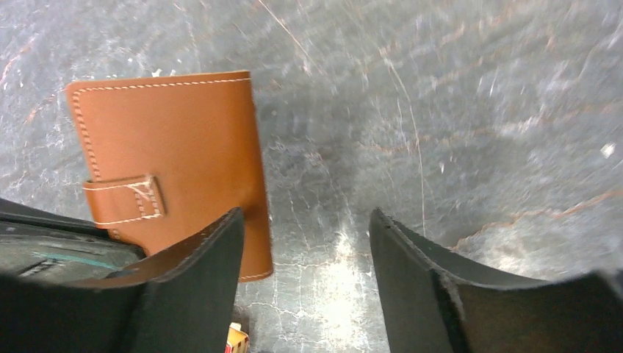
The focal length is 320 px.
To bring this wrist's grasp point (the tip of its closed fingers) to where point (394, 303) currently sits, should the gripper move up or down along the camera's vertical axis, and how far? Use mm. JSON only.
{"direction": "down", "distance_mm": 26}

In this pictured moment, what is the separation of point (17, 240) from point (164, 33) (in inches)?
9.20

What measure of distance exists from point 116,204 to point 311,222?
0.11 m

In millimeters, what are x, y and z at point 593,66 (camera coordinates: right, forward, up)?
(137, 152, 54)

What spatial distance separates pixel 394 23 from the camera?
19.8cm

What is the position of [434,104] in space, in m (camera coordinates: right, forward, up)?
(0.072, 0.183, 0.043)

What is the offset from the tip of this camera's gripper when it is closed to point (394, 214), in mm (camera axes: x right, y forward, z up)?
(52, 39, -5)

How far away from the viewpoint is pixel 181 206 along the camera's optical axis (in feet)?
0.47

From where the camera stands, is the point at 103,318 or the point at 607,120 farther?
the point at 607,120

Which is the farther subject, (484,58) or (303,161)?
(303,161)

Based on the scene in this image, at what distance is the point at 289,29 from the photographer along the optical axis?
23.3cm

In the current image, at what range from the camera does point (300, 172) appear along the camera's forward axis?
219 mm

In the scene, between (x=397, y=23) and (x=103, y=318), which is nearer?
(x=103, y=318)

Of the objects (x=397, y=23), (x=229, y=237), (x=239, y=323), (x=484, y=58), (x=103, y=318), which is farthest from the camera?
(x=239, y=323)

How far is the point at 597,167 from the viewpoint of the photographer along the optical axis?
0.15 m

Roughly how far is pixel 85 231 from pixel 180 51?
0.20 metres

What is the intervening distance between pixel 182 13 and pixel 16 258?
242mm

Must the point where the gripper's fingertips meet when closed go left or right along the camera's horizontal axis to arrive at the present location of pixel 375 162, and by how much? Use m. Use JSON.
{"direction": "right", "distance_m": 0.042}

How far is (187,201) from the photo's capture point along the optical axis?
14.5cm

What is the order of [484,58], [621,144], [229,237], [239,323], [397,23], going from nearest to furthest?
[229,237] → [621,144] → [484,58] → [397,23] → [239,323]

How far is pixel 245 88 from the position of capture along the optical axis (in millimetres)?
134

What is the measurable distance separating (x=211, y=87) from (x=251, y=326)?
0.564ft

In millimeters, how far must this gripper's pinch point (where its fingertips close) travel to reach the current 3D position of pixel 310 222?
64

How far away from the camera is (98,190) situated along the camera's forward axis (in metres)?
0.14

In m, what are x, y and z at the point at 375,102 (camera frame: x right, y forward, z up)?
(0.041, 0.199, 0.047)

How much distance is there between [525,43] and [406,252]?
145 mm

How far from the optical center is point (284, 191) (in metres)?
0.22
